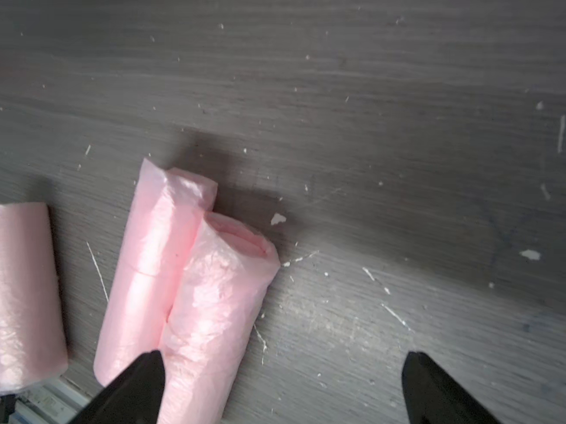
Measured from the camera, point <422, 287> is 16.0 centimeters away.
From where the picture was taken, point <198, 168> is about 21.1 centimeters away.
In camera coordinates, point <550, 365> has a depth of 14.1 centimeters.
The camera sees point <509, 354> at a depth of 14.7 centimeters.
